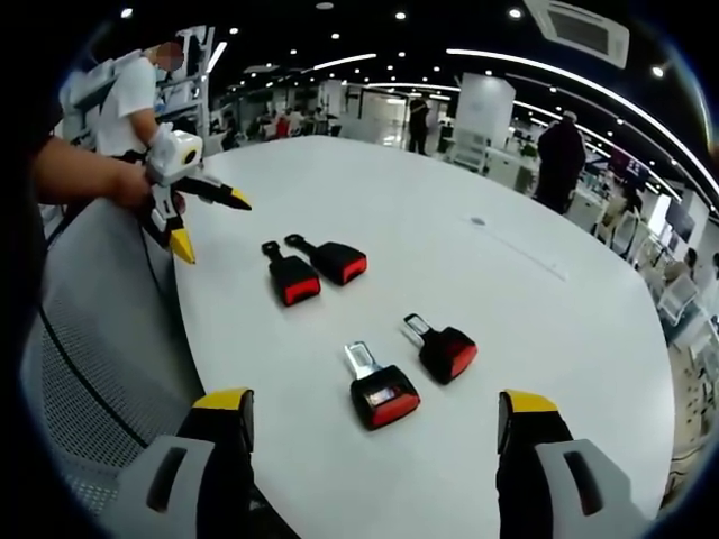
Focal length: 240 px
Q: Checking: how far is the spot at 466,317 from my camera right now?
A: approx. 29.6 centimeters
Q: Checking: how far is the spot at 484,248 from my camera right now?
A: approx. 44.4 centimeters
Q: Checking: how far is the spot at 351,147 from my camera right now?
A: approx. 120.1 centimeters
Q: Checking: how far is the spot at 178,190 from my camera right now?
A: approx. 26.6 centimeters
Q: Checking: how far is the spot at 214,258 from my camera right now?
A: approx. 34.6 centimeters
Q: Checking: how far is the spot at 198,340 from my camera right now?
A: approx. 22.6 centimeters
